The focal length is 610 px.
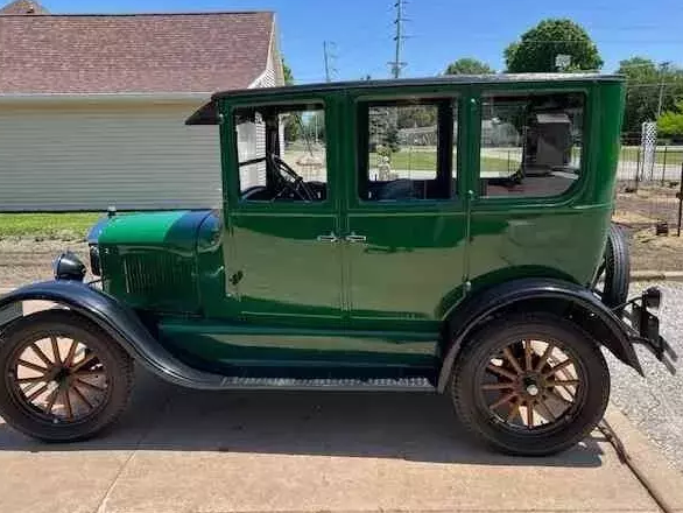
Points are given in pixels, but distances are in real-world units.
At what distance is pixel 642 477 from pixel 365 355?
64.2 inches

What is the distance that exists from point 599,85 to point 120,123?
12061mm

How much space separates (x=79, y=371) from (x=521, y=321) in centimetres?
263

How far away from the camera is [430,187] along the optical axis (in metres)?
3.71

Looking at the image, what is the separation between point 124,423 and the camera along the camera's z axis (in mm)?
3892

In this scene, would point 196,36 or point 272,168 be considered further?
point 196,36

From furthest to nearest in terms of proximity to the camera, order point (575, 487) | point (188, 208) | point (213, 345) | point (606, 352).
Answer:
point (188, 208) → point (606, 352) → point (213, 345) → point (575, 487)

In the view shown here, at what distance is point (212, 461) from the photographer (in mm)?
3434

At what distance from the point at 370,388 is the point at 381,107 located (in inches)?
64.6

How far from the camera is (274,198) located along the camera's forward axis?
3680 mm

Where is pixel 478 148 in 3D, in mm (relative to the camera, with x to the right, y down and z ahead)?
(755, -594, 3360)

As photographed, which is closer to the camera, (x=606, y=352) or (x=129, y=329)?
(x=129, y=329)

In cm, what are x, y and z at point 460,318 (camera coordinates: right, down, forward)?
(69, 36, 350)

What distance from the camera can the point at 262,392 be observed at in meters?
4.37

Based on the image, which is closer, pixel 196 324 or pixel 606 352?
pixel 196 324

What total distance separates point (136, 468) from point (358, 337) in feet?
4.73

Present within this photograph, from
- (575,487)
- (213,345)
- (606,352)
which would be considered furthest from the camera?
(606,352)

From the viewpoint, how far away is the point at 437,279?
354 centimetres

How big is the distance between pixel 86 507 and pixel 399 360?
1865 mm

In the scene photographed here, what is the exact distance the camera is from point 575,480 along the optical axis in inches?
127

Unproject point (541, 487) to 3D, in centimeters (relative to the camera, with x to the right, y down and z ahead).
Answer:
(104, 120, 316)

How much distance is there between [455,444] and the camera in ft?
11.9

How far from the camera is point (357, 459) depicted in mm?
3438
